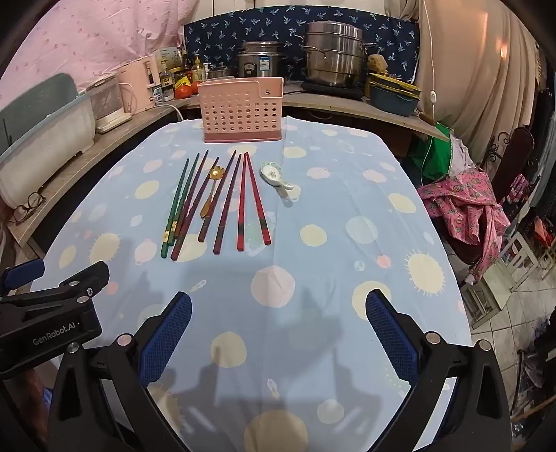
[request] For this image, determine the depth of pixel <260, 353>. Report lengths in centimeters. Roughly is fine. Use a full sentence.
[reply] The z-distance from the camera to pixel <260, 353> is 17 cm.
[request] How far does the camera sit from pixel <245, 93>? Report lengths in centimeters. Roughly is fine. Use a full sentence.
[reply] The estimated depth of pixel <245, 93> from the camera is 38 cm.
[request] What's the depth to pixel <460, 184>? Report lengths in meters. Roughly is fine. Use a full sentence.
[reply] Looking through the camera, pixel <460, 184> is about 0.70 m away.
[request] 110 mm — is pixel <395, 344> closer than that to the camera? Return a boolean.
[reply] True
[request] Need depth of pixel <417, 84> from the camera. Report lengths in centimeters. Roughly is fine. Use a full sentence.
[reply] Seen from the camera, pixel <417, 84> lies at a depth of 78 cm.
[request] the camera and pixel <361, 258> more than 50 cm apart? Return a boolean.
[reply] False
